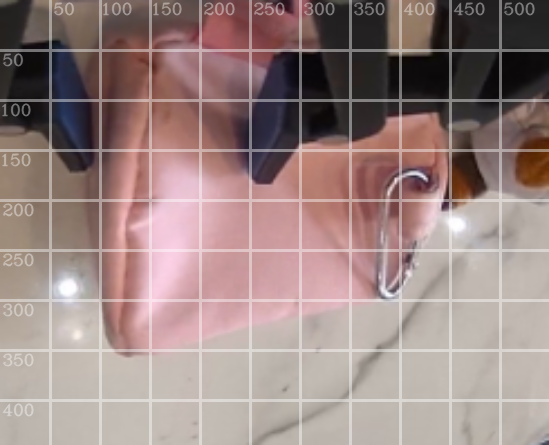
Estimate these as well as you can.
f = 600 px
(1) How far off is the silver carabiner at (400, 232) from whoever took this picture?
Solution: approx. 172 mm
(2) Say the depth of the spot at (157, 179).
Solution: approx. 124 mm
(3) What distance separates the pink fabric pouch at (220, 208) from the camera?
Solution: approx. 137 mm
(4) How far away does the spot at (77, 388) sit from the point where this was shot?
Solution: approx. 215 mm
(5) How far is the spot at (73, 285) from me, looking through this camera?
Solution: approx. 195 mm
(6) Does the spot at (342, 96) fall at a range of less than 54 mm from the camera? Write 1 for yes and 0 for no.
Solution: 0
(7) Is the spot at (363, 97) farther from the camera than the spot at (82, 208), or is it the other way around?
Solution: the spot at (82, 208)
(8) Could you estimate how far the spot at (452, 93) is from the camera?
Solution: approx. 85 mm
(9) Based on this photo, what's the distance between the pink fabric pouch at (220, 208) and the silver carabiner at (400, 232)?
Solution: approx. 60 mm
